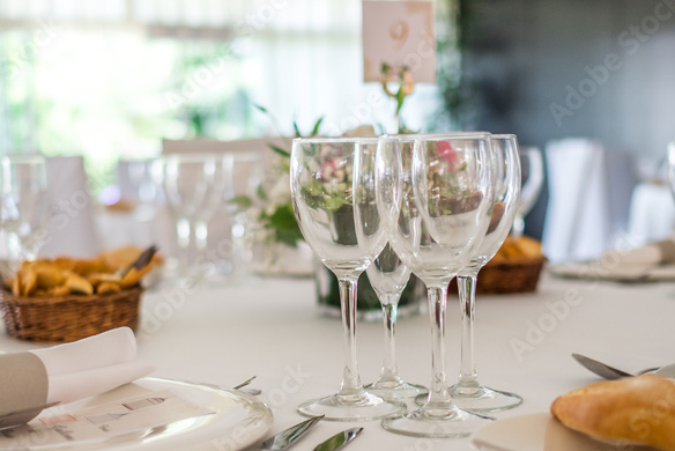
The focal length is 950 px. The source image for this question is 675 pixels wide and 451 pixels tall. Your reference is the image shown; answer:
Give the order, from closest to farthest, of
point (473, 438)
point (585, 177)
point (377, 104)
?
point (473, 438) → point (585, 177) → point (377, 104)

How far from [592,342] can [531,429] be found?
50 cm

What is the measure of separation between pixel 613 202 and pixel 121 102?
17.5ft

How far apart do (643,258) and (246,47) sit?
7733 mm

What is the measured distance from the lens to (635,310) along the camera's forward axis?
1.37 metres

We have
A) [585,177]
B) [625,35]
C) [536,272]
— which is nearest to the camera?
[536,272]

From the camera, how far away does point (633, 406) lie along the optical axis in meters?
0.58

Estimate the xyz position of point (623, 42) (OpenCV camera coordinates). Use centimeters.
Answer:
(219, -140, 748)

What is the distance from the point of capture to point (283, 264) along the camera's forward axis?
6.28 ft

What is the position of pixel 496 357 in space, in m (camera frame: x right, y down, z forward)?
(0.18, 0.15, 1.05)

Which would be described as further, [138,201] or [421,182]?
[138,201]

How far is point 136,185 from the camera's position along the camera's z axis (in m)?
3.91

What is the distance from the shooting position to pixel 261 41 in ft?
30.2

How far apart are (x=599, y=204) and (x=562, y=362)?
3616 millimetres

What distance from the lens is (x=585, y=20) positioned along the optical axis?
785 cm

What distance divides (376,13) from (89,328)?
641 millimetres

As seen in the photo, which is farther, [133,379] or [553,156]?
[553,156]

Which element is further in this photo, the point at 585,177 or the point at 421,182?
the point at 585,177

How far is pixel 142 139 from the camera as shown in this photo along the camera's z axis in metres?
8.79

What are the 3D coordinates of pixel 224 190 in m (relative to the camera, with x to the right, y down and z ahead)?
(-0.22, -0.07, 1.86)

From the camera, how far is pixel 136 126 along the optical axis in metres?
8.75

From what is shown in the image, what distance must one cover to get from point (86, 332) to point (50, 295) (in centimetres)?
7

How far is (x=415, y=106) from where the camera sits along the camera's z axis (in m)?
9.57
